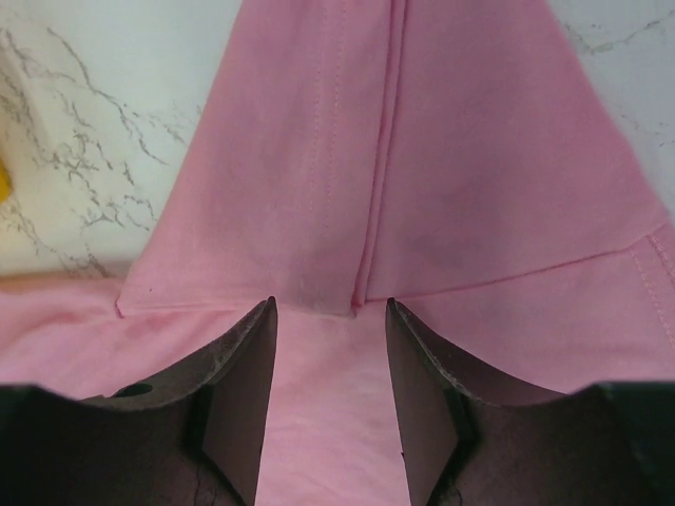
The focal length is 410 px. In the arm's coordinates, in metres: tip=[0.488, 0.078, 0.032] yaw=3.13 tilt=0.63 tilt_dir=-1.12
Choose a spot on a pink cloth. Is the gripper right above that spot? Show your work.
Pink cloth: at (423, 153)
Going straight down, the gripper lands at: (341, 296)
Gap right in the picture ≈ 0.028 m
Gap up in the picture ≈ 0.055 m
Picture right, in the arm's axes = (cos(yaw), sin(yaw)) = (cos(3.13), sin(3.13)) = (-1.000, 0.012)
Picture up, in the arm's axes = (-sin(yaw), cos(yaw)) = (-0.012, -1.000)
Move = gap right * picture right + gap up * picture up = 0.028 * (-1.000, 0.012) + 0.055 * (-0.012, -1.000) = (-0.029, -0.055) m
Target = tip + move = (0.488, 0.078) + (-0.029, -0.055) = (0.459, 0.023) m
Length of the move = sqrt((-0.029)^2 + (-0.055)^2) = 0.062 m
Lined up (within 0.02 m)? 0.062 >= 0.02, so no
